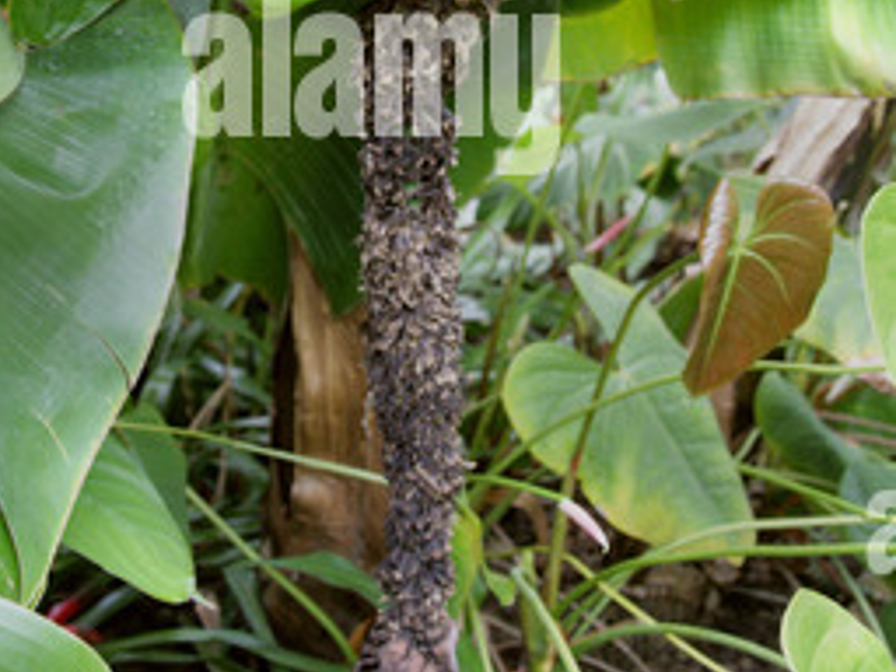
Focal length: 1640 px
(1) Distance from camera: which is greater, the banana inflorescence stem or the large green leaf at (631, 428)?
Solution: large green leaf
